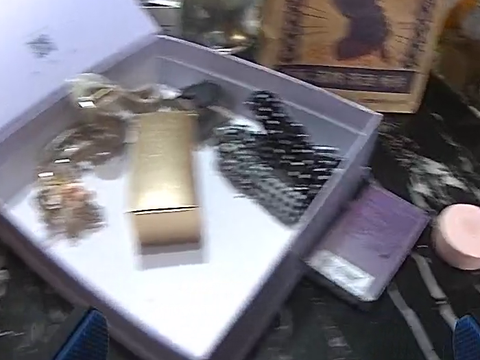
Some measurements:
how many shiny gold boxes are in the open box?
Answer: just one
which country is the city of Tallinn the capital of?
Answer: Estonia
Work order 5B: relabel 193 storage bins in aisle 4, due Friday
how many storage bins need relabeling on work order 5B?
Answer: 193 bins
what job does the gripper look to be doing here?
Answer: It looks like it's sorting or packing small accessories in an open box.
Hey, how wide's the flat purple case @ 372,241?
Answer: 2.1 inches
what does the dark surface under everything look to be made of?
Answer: It looks like black marble or a similar veined stone.
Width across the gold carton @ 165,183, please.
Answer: 1.7 inches
